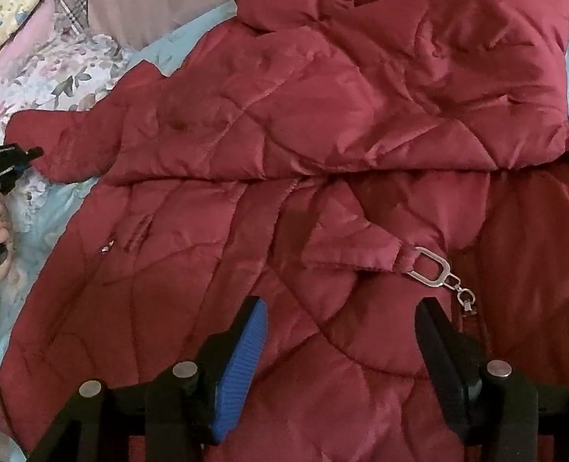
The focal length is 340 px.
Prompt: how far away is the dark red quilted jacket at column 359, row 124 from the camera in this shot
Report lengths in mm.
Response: 202

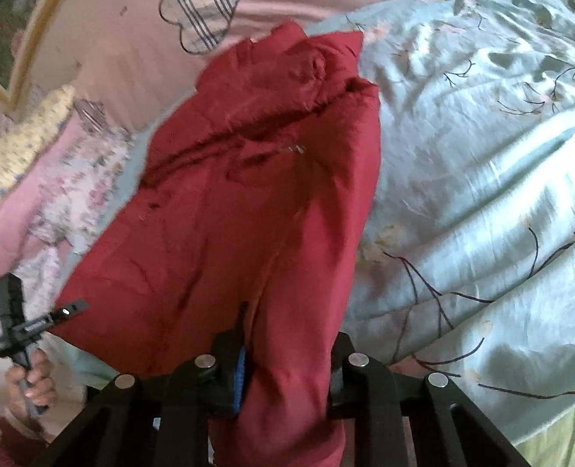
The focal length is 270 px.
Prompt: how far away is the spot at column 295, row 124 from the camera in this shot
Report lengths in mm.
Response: 312

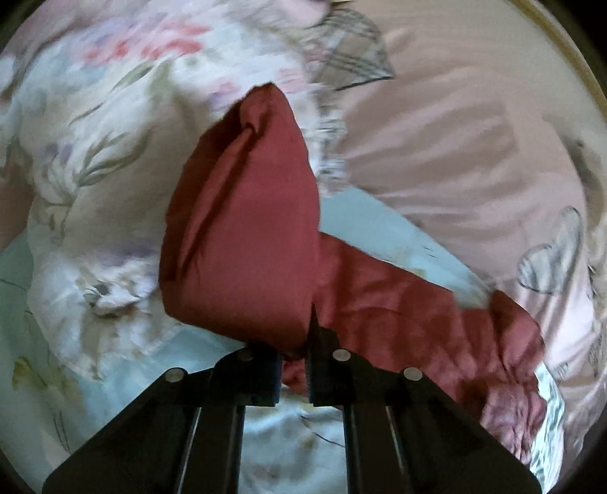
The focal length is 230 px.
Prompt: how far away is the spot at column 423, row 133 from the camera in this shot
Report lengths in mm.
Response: 273

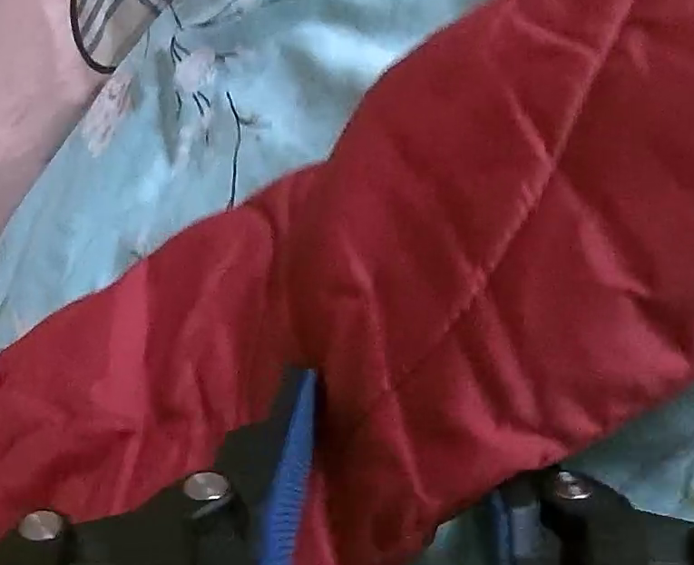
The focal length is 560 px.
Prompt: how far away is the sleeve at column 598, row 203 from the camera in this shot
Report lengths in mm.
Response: 91

